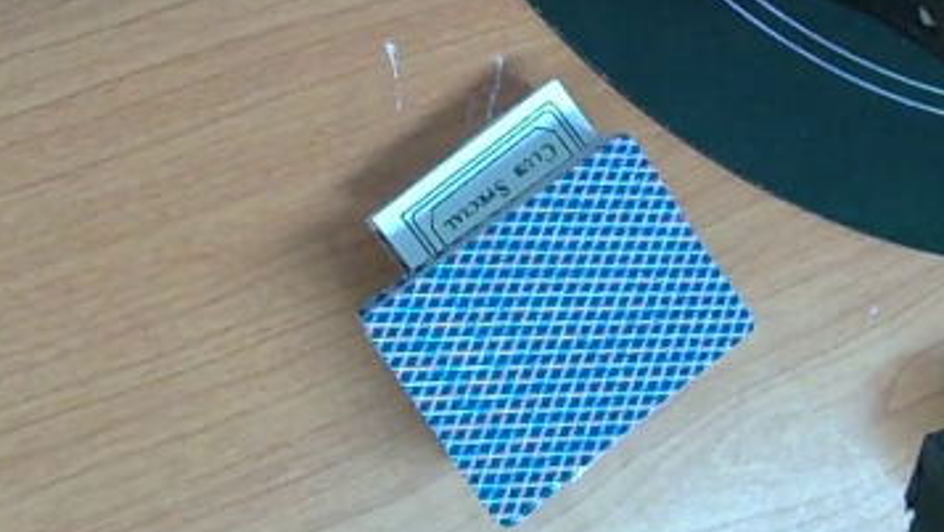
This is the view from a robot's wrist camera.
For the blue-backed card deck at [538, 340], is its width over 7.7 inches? No
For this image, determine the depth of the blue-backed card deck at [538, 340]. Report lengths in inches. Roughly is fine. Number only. 10
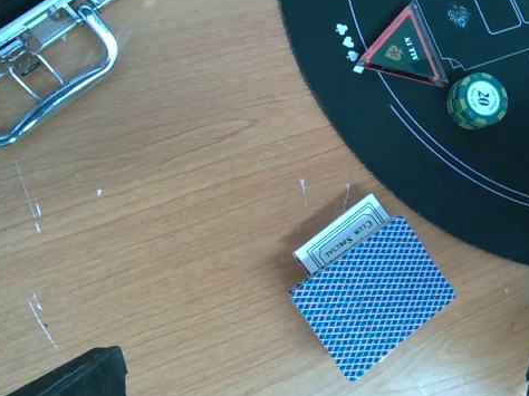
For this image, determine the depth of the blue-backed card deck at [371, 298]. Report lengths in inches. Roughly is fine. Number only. 10
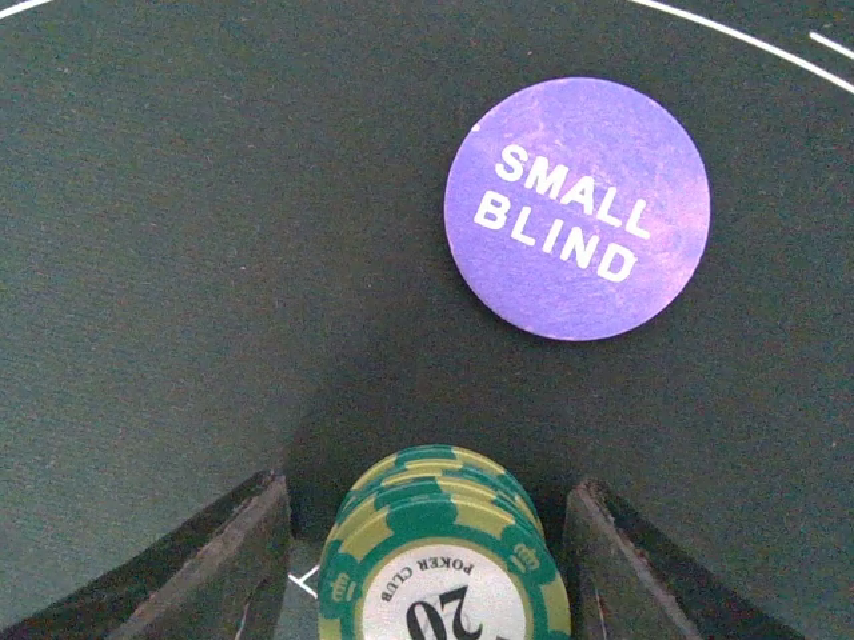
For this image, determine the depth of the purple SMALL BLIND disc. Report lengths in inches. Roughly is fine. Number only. 4
